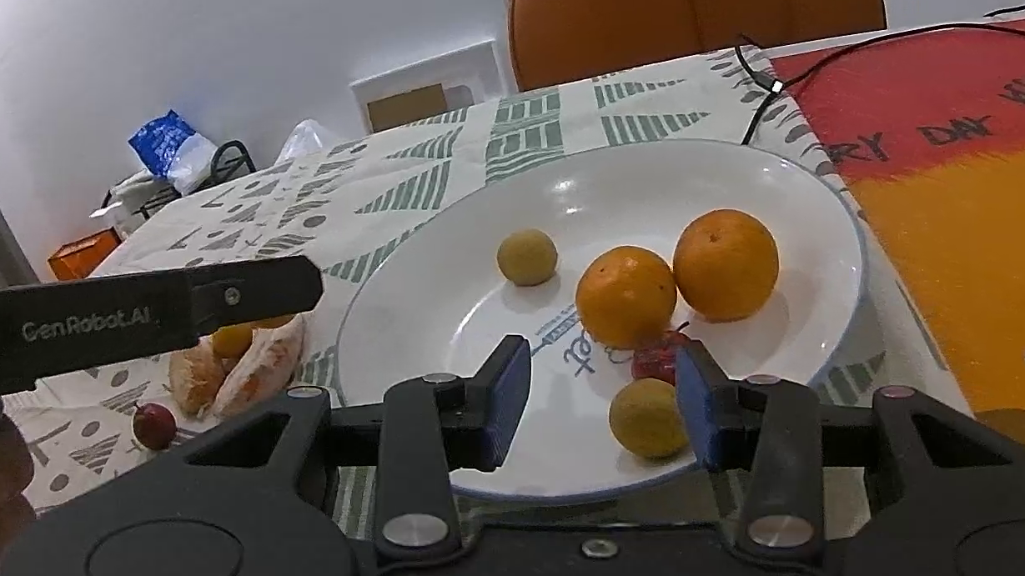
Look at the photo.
Prompt: To reach the yellow-green fruit at (529, 256), which way would the small red fruit at (153, 422) need to slide across the image, right or left?
Response: Right.

Prompt: For reaching the small red fruit at (153, 422), does the orange at (728, 263) go up or down in the picture?
Response: Down.

Prompt: To get the white plate at (436, 308) to the small red fruit at (153, 422), which way does it have to go in the frame: down or up?
Response: Down.

Prompt: Can you tell me if the orange at (728, 263) is too wide for a gripper that opens to 50 millimetres? (Y/N)
Response: N.

Prompt: In the frame, is the white plate at (436, 308) to the right or to the left of the small red fruit at (153, 422)?
Response: Right.

Prompt: In this photo, would you say the small red fruit at (153, 422) is down or up from the yellow-green fruit at (529, 256)?
Response: Down.

